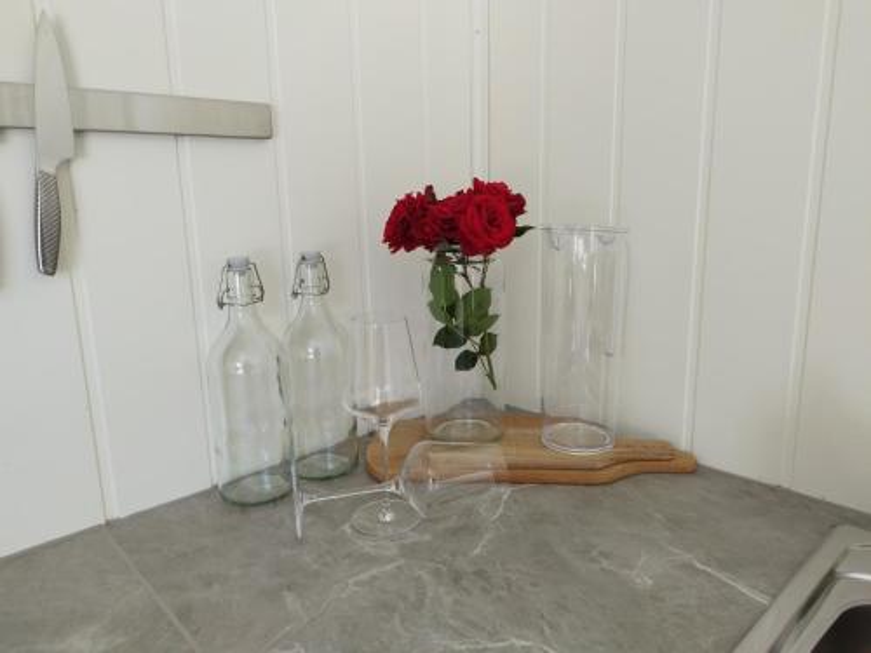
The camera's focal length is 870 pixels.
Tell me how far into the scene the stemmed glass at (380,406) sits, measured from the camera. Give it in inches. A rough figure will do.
40in
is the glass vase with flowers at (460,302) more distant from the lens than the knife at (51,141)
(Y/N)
Y
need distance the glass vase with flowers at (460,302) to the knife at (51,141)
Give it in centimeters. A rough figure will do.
54cm
